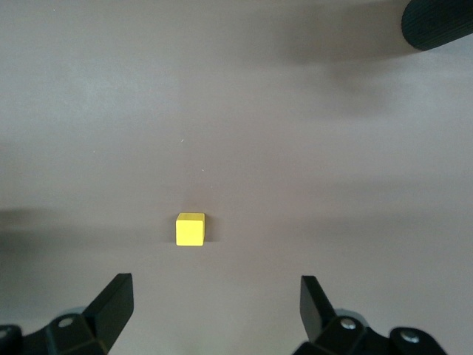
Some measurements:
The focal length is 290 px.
Prompt: How far forward must the end effector still travel before its fingertips draw level with the block? I need it in inches. Just the number.
Response: 14.0

Prompt: Gripper needs to go left or right to reach the block?
Response: left

